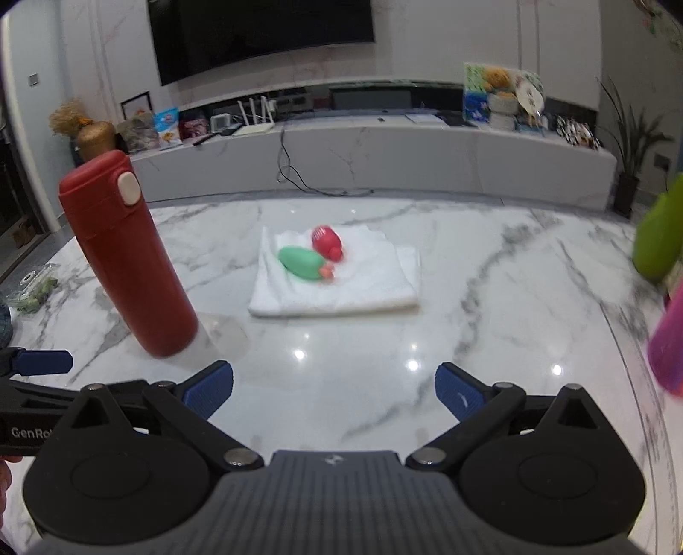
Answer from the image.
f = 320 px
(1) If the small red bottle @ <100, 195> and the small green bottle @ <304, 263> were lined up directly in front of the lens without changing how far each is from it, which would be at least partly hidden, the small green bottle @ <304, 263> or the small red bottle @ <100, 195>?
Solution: The small green bottle
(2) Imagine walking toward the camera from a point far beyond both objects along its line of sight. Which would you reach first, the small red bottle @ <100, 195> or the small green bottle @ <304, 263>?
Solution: The small green bottle
